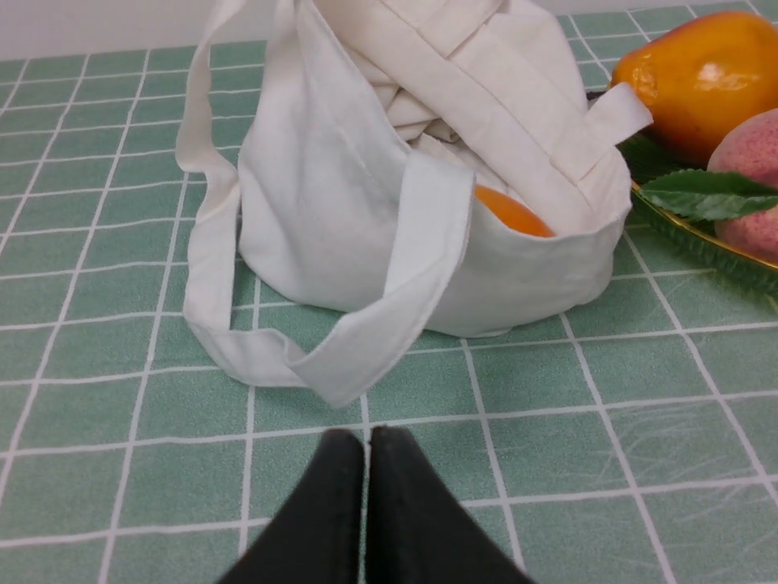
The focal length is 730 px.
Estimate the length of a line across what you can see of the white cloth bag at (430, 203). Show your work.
True size ~ 20.6 cm
Edges: (203, 203), (630, 203)
Size in pixels = 630 - 203 = 427 px
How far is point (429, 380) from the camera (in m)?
0.308
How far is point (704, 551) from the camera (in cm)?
24.7
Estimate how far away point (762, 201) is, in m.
0.309
